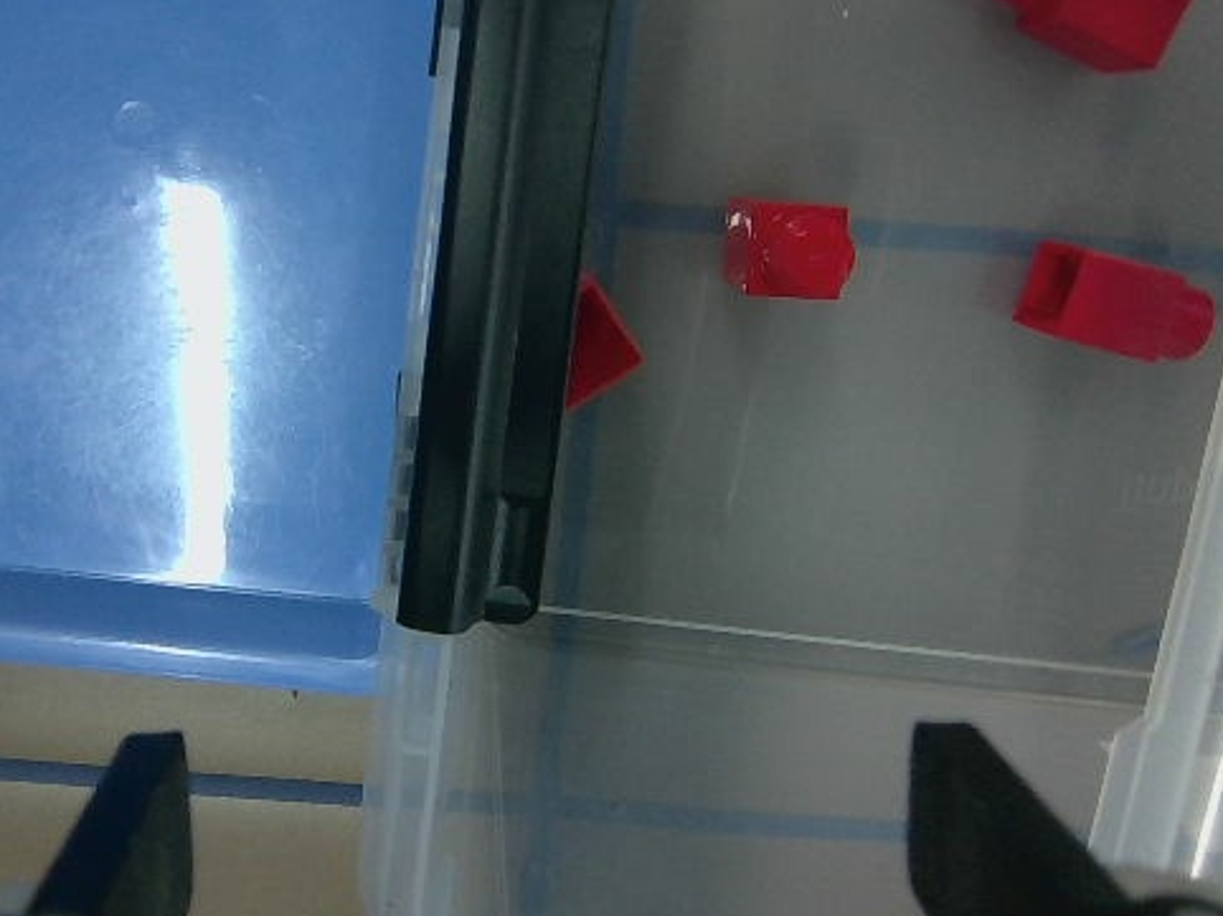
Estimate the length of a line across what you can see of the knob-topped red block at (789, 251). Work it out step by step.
True size ≈ 3.2 cm
Opposite edges: (788, 297), (792, 203)
Size in pixels = √((792 − 788)² + (297 − 203)²) = 94 px
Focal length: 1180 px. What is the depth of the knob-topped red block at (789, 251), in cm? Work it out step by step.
Depth = focal length × true size / size in pixels = 1180 × 3.2 / 94 = 40.2 cm
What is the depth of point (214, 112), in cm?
42.2
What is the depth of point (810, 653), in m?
0.451
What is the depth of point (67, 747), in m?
0.461
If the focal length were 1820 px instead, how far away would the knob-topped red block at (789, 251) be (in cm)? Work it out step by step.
Depth = focal length × true size / size in pixels = 1820 × 3.2 / 94 = 62.0 cm
